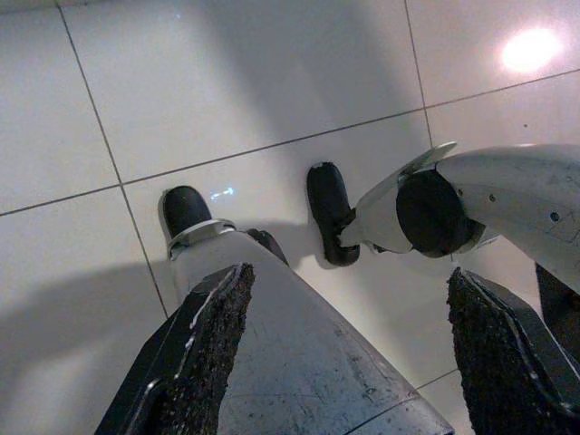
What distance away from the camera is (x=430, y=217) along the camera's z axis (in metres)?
0.337

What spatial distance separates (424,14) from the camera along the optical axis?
2.345 ft

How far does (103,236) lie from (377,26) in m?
0.607

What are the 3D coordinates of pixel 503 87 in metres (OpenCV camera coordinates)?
(0.456, -0.280, 0.797)

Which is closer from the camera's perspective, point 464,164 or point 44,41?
point 464,164

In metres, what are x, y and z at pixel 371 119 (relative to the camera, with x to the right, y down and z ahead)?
(0.147, -0.184, 0.696)

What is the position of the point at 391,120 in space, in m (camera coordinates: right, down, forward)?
(0.189, -0.185, 0.713)

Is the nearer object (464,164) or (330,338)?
(330,338)

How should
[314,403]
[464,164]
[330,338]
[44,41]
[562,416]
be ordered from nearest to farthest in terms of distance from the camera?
[562,416] → [314,403] → [330,338] → [464,164] → [44,41]

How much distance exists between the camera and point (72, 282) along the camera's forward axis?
1.811ft

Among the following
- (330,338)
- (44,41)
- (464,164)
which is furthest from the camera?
(44,41)

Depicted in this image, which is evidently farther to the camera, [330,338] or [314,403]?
[330,338]

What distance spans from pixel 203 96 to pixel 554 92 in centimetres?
79.7

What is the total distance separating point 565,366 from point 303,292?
10.2cm

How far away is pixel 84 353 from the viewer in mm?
559

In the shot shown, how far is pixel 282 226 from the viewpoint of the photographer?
2.147 ft

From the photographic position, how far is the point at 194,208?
0.573 meters

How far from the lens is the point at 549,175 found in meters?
0.234

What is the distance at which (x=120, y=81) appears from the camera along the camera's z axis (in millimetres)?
552

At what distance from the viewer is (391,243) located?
437 mm

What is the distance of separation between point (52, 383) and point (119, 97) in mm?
440

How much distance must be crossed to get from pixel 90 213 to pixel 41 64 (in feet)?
0.721

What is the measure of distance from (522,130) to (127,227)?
83.5 centimetres
